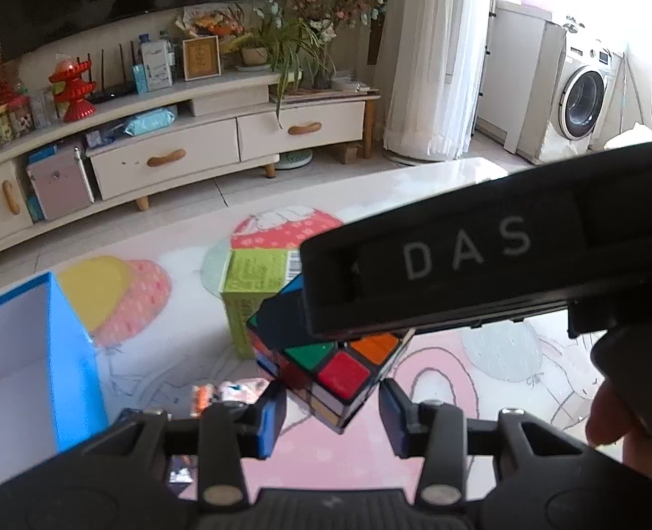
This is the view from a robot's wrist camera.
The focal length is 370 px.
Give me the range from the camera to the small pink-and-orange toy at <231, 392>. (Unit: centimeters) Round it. Roughly 26 cm.
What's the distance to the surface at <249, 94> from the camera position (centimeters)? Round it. Roughly 129 cm.
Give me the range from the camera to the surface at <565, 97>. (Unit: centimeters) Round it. Roughly 149 cm.
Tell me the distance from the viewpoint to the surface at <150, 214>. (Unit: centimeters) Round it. Roughly 132 cm.
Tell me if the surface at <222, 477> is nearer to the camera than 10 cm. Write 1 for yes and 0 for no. 1
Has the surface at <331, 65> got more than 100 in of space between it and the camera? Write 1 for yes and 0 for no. 0
